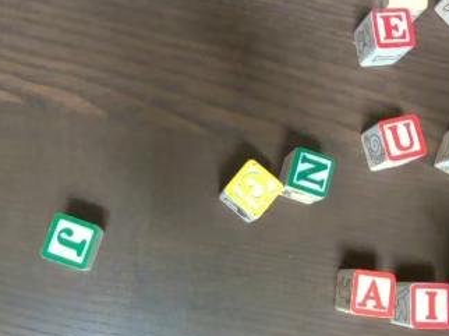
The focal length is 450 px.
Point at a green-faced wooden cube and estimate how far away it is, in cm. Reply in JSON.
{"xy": [74, 239], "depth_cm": 29.1}
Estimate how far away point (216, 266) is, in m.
0.328
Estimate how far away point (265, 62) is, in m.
0.348
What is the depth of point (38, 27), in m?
0.335
